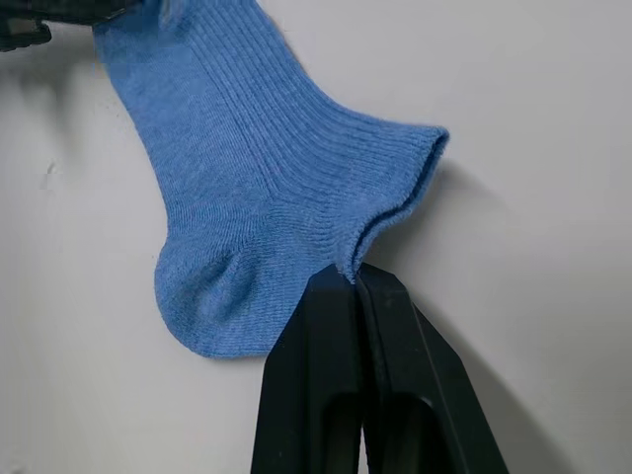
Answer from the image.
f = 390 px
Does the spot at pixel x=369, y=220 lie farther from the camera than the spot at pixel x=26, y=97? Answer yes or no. No.
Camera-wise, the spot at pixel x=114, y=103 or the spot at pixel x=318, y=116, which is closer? The spot at pixel x=318, y=116.
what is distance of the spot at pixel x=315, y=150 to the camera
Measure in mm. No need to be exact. 121 mm.
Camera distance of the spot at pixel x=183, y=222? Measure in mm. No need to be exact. 133 mm.
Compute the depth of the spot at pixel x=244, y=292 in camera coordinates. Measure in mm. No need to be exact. 115 mm.
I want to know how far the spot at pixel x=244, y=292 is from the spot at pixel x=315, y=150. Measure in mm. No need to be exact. 49 mm.
